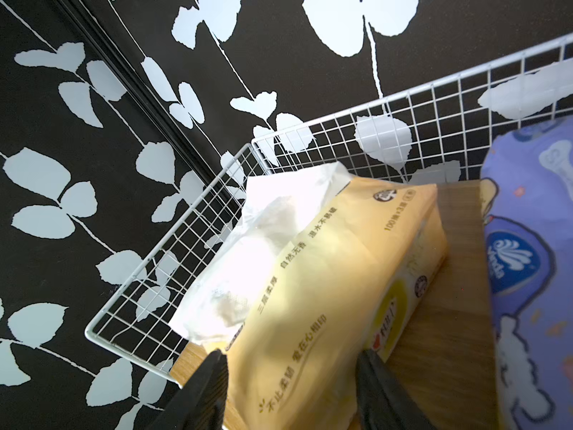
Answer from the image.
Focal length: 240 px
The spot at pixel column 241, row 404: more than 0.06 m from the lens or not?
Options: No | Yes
Yes
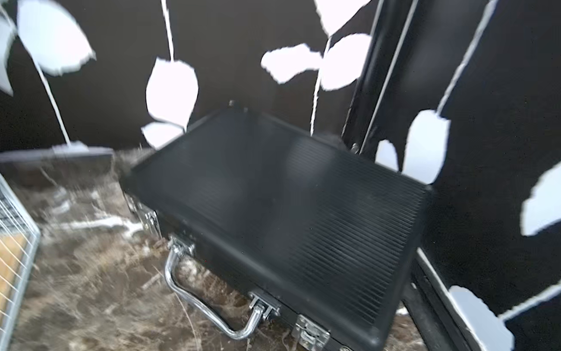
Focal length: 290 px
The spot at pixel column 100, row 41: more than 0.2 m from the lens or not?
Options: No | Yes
Yes
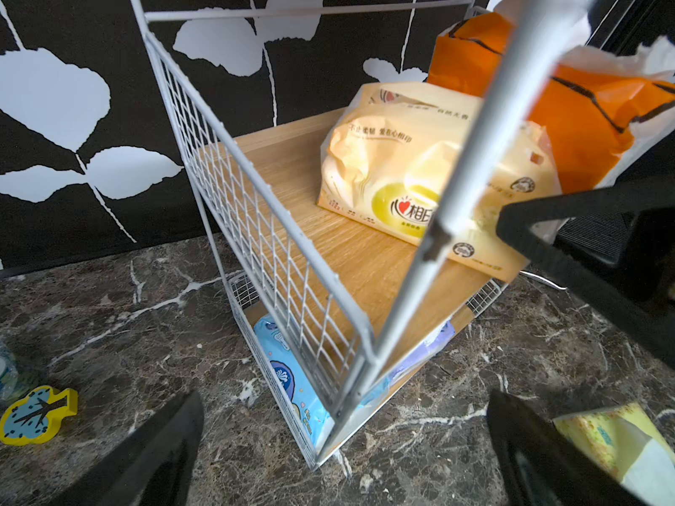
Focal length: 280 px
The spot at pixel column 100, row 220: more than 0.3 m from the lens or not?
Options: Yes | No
Yes
